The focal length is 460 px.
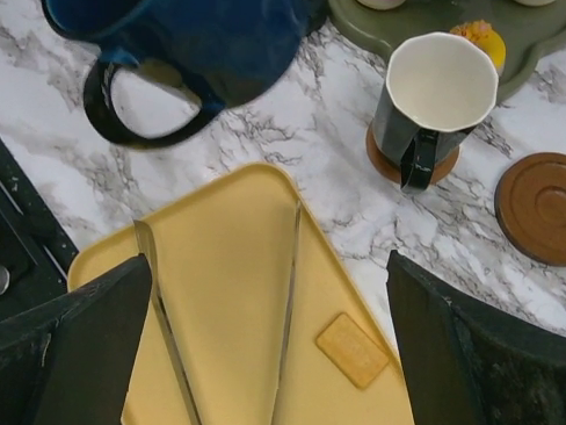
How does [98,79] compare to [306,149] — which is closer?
[98,79]

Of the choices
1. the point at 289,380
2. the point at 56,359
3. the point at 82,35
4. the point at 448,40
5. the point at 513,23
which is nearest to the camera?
the point at 56,359

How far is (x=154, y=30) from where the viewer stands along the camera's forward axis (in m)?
0.162

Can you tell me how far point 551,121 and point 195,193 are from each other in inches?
14.27

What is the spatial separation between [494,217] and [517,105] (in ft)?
0.417

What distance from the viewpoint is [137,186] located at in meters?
0.440

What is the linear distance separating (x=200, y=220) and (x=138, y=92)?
0.516 feet

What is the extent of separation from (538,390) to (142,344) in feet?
1.241

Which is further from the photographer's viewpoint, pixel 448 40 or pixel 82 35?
pixel 448 40

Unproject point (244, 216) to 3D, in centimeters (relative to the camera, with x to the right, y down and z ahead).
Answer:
(-3.6, 0.4, 42.6)

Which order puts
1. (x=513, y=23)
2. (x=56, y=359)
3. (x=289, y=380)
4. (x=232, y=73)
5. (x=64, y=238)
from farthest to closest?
(x=513, y=23)
(x=64, y=238)
(x=289, y=380)
(x=232, y=73)
(x=56, y=359)

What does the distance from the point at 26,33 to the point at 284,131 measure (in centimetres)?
31.1

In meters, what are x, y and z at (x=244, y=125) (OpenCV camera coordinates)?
(-0.039, -0.087, 0.458)

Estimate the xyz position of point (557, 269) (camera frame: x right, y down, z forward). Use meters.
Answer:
(0.249, 0.052, 0.410)

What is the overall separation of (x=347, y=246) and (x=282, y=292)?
7.3cm

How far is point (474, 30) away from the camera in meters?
0.445

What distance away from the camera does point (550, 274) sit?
1.340ft

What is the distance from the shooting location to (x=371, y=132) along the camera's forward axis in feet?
1.466

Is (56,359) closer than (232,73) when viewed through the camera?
Yes

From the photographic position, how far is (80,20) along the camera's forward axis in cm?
19.1

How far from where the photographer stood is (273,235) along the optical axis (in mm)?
420

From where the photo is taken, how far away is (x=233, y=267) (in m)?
0.412

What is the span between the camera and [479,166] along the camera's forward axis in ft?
1.446
